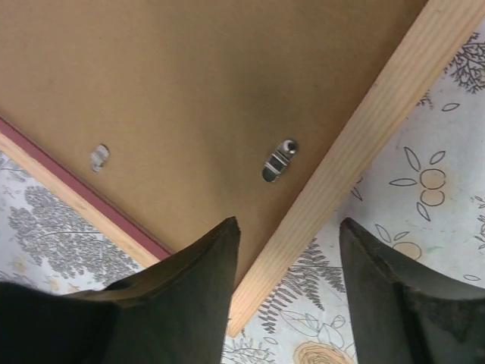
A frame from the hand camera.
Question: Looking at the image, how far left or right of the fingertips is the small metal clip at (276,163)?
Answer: About 0.2 in left, I think.

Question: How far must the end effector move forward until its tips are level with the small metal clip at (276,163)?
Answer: 0.8 in.

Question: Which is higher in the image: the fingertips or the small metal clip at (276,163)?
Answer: In the image, the small metal clip at (276,163) appears higher than the fingertips.

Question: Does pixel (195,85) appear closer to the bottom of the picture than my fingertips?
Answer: No.

